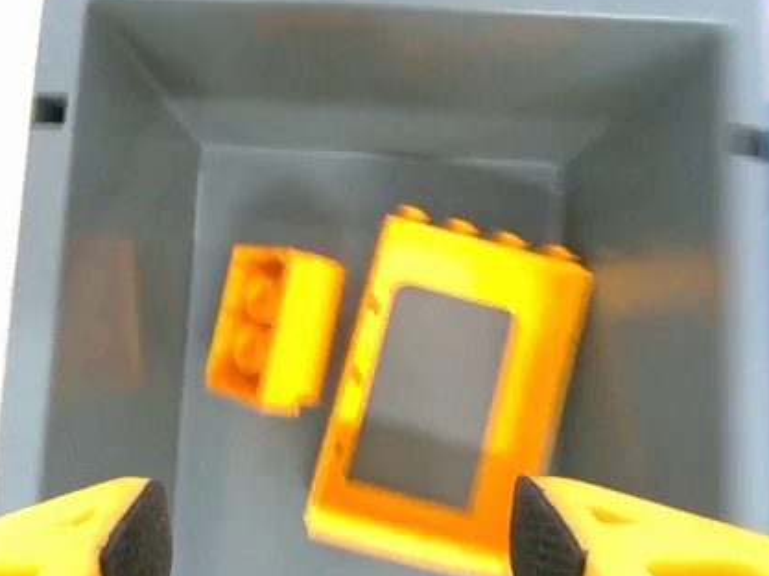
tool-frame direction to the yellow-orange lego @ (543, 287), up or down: down
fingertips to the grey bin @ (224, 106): 14.8 cm
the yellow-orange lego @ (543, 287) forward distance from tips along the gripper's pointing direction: 13.4 cm
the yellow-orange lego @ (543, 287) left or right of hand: right
